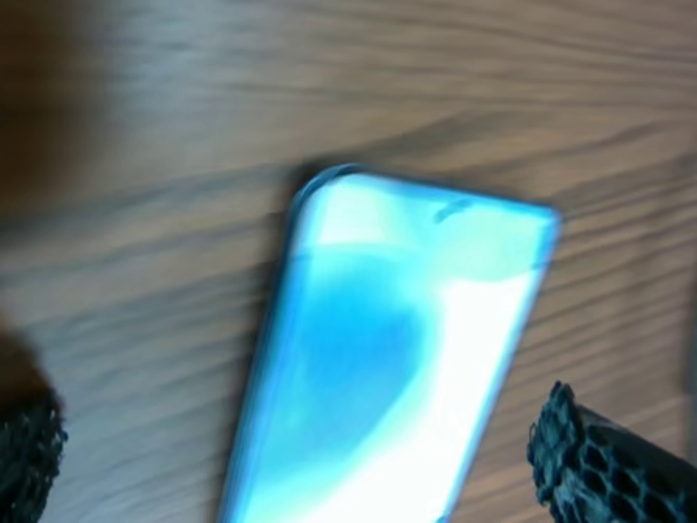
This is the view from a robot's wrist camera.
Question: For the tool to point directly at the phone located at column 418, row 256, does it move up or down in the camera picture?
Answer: up

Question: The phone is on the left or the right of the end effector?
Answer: right

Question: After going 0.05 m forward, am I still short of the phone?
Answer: no

